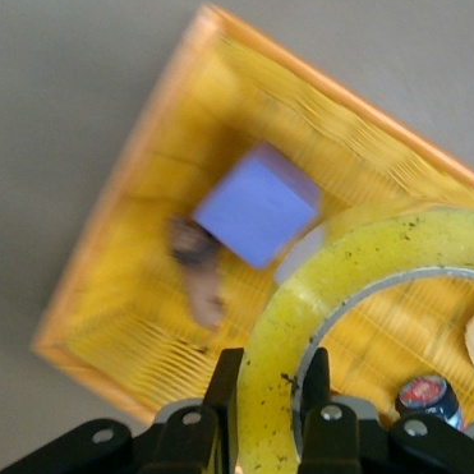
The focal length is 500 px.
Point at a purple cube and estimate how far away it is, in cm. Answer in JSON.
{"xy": [262, 205], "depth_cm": 33.8}
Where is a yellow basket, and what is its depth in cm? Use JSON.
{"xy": [118, 328], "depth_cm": 39.3}
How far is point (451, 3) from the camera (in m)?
0.348
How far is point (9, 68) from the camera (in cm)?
36.7
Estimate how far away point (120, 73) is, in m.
0.365
